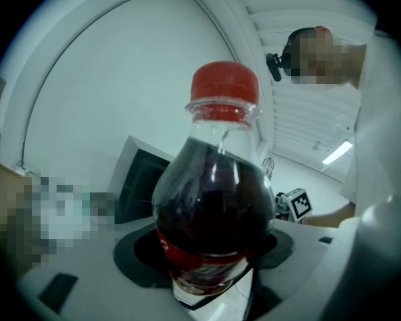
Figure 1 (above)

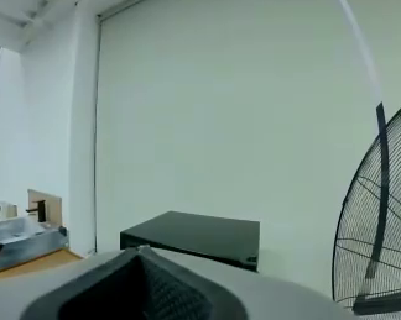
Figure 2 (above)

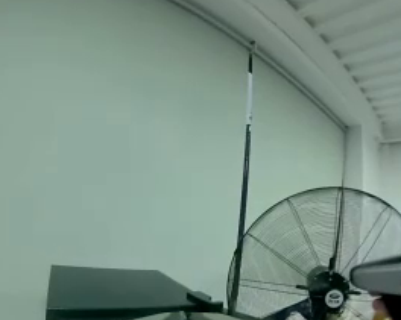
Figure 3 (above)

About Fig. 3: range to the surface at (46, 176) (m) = 0.80
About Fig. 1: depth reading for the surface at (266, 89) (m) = 1.40
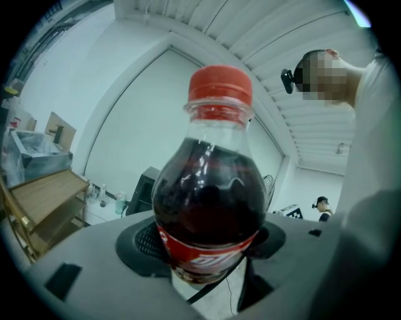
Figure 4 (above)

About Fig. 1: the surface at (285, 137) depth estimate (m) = 2.35
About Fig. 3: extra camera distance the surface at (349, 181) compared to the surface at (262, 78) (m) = 0.72
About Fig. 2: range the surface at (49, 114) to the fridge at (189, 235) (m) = 1.43
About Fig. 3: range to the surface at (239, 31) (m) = 1.64
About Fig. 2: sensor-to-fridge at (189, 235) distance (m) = 0.56
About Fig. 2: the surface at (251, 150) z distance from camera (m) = 0.97
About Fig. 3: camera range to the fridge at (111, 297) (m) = 0.43
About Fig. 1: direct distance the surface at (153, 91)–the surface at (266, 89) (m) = 1.88
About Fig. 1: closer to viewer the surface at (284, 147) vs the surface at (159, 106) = surface at (159, 106)
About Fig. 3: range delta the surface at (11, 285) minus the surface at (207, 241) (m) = -0.58
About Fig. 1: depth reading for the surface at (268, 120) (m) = 2.04
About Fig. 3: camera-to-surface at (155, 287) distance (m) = 0.57
